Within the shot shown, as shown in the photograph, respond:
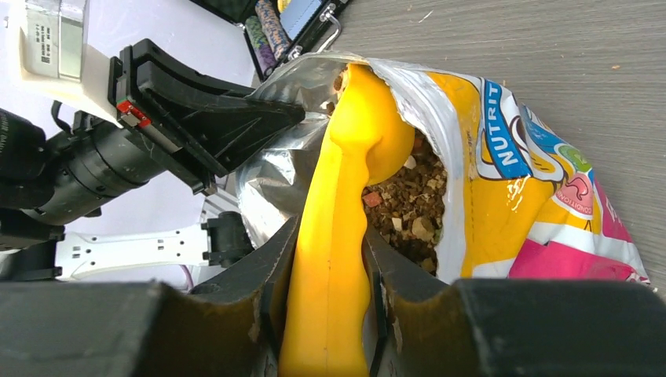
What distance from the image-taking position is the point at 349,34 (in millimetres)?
592

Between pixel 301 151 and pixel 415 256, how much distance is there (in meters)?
0.138

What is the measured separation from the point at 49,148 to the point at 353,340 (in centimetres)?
25.0

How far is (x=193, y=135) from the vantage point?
24.3cm

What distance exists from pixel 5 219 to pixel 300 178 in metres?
0.211

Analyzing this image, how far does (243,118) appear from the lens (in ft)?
0.839

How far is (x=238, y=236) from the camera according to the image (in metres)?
0.546

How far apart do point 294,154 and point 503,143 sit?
158 millimetres

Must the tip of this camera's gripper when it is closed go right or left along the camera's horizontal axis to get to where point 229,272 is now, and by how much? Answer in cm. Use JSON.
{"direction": "left", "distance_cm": 2.4}

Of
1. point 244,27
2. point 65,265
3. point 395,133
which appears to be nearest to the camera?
point 395,133

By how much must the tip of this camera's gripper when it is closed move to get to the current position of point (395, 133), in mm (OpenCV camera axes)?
(33, -45, 22)

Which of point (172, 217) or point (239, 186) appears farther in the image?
point (172, 217)

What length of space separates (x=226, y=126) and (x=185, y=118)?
0.099 feet

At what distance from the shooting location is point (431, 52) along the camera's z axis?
1.569 ft

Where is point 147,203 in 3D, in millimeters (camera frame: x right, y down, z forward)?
(-425, 32, 764)

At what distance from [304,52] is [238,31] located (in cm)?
26.0

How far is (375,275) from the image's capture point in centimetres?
9.5

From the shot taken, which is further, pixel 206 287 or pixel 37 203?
pixel 37 203

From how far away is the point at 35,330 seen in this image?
0.031 metres

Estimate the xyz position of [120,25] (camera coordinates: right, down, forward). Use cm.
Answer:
(-40.8, -31.2, 63.9)

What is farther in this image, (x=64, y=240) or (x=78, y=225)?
(x=78, y=225)

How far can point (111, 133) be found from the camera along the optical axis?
0.750 ft

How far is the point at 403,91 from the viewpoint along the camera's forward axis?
150 mm

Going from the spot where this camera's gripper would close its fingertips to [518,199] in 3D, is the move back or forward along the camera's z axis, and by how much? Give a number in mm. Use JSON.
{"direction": "forward", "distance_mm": 43}

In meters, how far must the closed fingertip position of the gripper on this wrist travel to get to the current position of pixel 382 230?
0.180

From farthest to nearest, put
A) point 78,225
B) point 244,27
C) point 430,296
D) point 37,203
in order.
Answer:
1. point 244,27
2. point 78,225
3. point 37,203
4. point 430,296

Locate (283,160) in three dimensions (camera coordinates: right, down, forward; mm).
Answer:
(-43, -24, 284)
